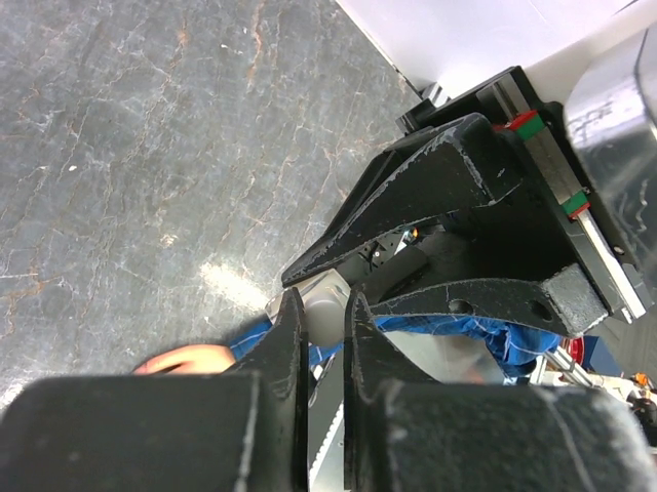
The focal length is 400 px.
### i need the depth for pixel 454,304
A rough figure will do.
0.15 m.

### Tell me whether pixel 46,271 is closer to the camera than pixel 214,279. Reply YES or NO.
YES.

### what's the real distance pixel 454,304 to pixel 46,271
A rough figure will do.
0.46 m.

### Range to pixel 77,234? A rough figure will do.
0.45 m.

### does pixel 32,286 sit closer to the lens than pixel 368,56 does
Reply YES or NO.
YES.

### Need depth of pixel 267,186 from the camera. A rough figure will do.
0.59 m.

### Could you tell me how far apart pixel 368,56 and pixel 77,234 really are? A rough figure will do.
0.55 m.

### Please compute the straight-line distance between pixel 267,186 and pixel 214,279. A rough figure will do.
0.16 m.

